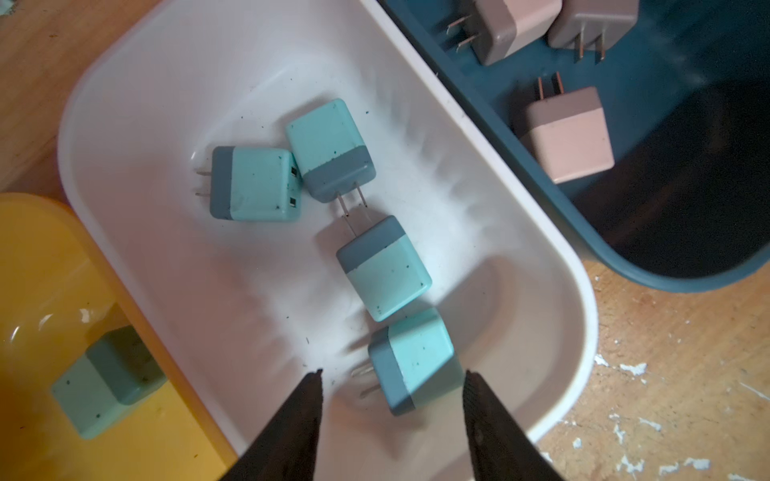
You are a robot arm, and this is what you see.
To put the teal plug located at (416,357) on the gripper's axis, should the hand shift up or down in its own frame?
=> Move the gripper down.
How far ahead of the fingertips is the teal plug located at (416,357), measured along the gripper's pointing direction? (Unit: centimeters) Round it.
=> That'd be 4cm.
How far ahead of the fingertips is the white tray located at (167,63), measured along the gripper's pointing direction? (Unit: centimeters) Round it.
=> That'd be 10cm.
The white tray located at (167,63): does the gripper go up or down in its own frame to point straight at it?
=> It's up in the gripper's frame.
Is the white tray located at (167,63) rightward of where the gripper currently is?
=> No.
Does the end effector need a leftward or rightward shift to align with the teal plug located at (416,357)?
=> Going by the photo, right.
